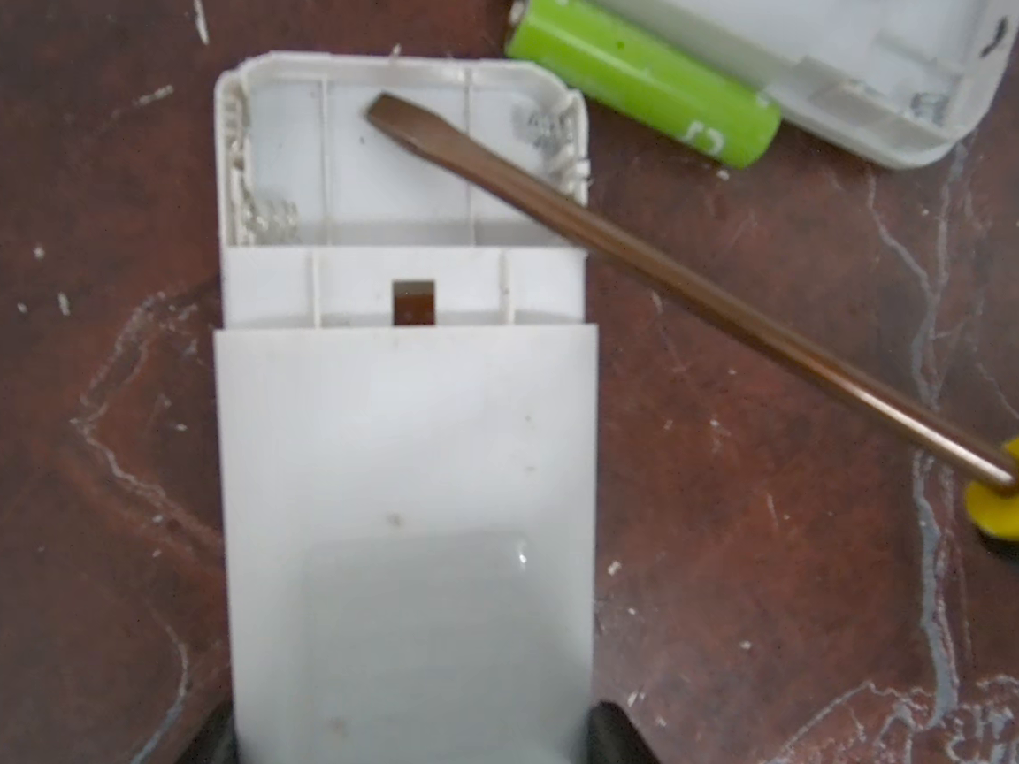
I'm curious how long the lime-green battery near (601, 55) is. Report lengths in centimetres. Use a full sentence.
In the real world, the longest dimension of the lime-green battery near (601, 55) is about 4.3 cm.
